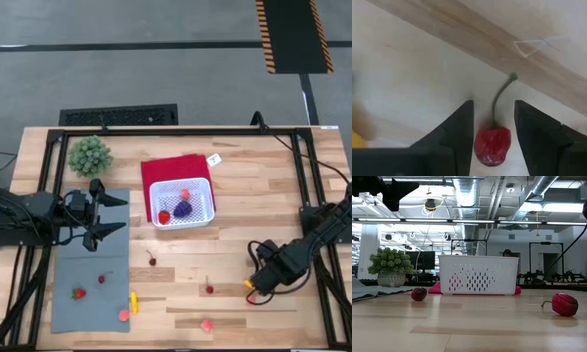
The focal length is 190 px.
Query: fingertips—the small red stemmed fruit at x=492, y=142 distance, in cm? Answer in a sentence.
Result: The distance from the fingertips to the small red stemmed fruit at x=492, y=142 is 2.0 cm.
